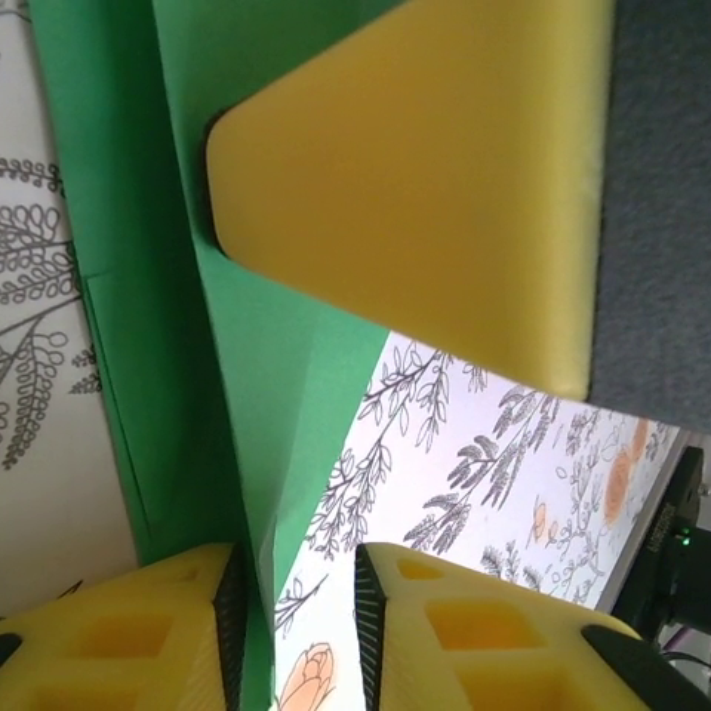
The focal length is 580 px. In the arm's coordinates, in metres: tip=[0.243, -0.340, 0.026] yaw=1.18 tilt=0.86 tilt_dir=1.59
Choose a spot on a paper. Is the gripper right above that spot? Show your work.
Paper: at (181, 296)
Spot straight below the gripper: (280, 558)
Error right in the picture ≈ -0.014 m
Error up in the picture ≈ 0.044 m
Picture right, in the arm's axes = (cos(yaw), sin(yaw)) = (cos(1.18), sin(1.18)) = (0.381, 0.925)
Picture up, in the arm's axes = (-sin(yaw), cos(yaw)) = (-0.925, 0.381)
Move = error right * picture right + error up * picture up = -0.014 * (0.381, 0.925) + 0.044 * (-0.925, 0.381) = (-0.046, 0.004) m
Goal = tip + move = (0.243, -0.340) + (-0.046, 0.004) = (0.197, -0.336) m
Length of the move = sqrt((-0.046)^2 + 0.004^2) = 0.046 m
Lined up (within 0.02 m)? 0.046 >= 0.02, so no
